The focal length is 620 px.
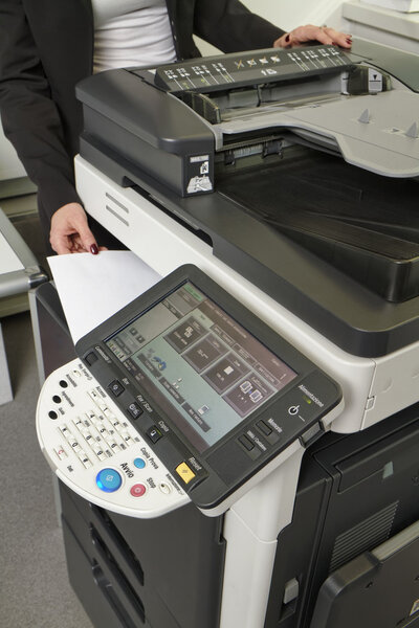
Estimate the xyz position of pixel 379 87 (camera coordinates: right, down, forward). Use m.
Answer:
(0.24, -0.32, 0.87)

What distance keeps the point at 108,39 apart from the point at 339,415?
899mm

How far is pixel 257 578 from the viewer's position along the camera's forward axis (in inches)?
23.4

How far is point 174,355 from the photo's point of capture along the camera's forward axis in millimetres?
596

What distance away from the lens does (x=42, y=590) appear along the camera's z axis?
1.24 m

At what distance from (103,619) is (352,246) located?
84cm

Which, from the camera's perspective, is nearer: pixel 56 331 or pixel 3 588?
pixel 56 331

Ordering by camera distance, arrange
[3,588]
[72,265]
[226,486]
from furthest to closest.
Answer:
[3,588] > [72,265] > [226,486]

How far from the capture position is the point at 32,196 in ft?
6.84

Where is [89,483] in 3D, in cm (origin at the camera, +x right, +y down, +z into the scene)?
(-11, 15, 55)

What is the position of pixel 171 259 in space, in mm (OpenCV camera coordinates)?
(-42, -60, 679)

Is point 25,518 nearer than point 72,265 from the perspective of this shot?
No

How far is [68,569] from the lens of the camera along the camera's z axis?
121 cm

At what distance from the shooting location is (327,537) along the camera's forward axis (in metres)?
0.64

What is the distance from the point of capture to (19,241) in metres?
1.42

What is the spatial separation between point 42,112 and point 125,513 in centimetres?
78

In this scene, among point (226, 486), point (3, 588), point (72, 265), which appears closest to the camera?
point (226, 486)

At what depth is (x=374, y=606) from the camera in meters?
0.71

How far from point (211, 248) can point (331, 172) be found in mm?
199

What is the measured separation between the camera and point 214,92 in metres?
0.82

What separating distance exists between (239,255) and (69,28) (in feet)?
2.24

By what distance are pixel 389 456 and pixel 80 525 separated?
60 cm

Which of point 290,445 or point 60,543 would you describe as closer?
point 290,445
